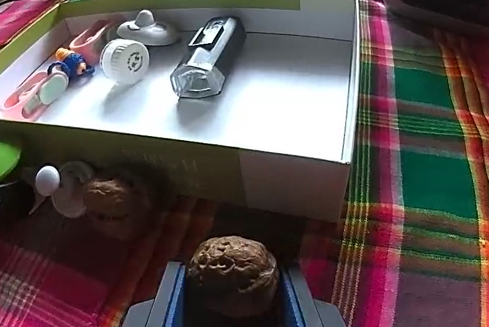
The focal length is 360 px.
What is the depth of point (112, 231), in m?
0.135
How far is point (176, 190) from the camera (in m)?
0.153
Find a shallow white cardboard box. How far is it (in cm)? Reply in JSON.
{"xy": [291, 164], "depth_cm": 12.0}
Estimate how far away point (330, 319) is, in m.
0.088
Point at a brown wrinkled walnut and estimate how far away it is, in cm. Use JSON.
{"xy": [232, 282], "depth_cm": 10.5}
